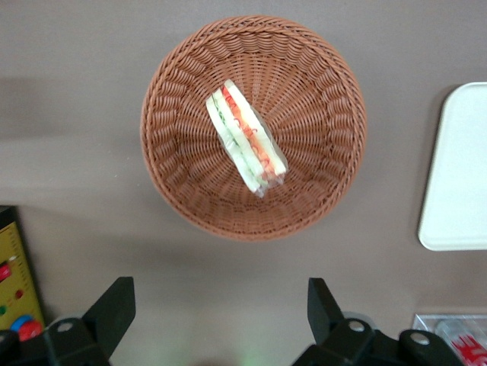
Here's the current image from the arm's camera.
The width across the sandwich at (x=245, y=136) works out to 5 centimeters.
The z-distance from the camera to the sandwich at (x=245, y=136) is 34 centimeters.
